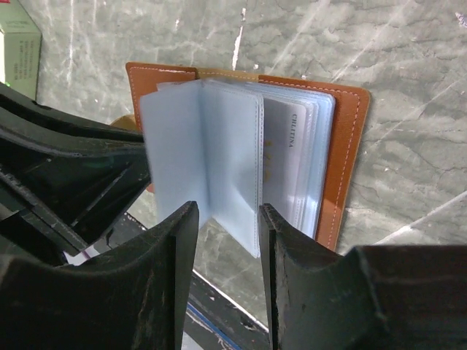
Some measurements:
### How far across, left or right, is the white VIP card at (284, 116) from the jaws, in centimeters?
right: 2.6

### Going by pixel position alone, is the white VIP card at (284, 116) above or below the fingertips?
above

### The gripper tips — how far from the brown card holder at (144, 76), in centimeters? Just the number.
12.2

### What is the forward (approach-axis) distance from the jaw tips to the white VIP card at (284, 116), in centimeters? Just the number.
3.1

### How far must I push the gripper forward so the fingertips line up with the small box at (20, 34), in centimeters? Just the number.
19.0

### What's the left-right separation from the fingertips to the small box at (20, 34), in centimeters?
left: 20.6

